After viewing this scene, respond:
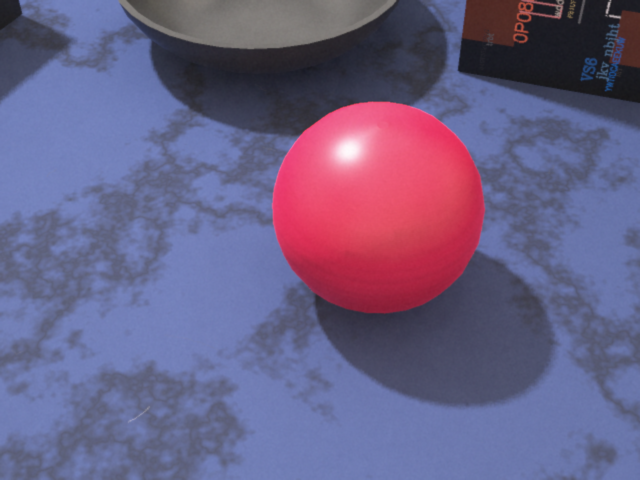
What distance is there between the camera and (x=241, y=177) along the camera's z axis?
0.37 m

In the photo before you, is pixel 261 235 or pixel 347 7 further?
pixel 347 7

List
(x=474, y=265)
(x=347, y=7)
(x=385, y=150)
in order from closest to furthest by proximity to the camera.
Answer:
(x=385, y=150) → (x=474, y=265) → (x=347, y=7)

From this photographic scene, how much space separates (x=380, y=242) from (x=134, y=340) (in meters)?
0.09

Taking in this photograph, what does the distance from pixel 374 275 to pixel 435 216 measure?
0.03m

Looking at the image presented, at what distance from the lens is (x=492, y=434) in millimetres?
286

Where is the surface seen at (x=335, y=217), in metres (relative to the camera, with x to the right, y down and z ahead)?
(0.004, -0.006, 0.276)

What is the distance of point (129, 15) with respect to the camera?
0.39m

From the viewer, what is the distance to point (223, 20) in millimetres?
436

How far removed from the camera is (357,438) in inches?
11.23

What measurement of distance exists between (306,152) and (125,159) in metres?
0.11

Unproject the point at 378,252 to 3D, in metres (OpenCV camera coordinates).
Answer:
(0.017, 0.004, 0.276)

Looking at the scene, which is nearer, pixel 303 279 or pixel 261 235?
pixel 303 279

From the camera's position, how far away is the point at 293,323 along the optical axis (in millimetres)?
316

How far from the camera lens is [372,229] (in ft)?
0.90

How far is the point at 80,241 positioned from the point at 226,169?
63 millimetres

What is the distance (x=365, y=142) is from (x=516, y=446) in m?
0.10

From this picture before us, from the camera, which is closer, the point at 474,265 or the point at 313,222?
the point at 313,222

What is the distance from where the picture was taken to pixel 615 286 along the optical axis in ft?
1.07

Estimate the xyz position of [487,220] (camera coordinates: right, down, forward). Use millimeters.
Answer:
(61, -7, 350)

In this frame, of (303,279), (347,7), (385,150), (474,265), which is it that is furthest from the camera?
(347,7)

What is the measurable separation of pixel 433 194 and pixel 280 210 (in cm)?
4.8

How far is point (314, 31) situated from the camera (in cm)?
42.9
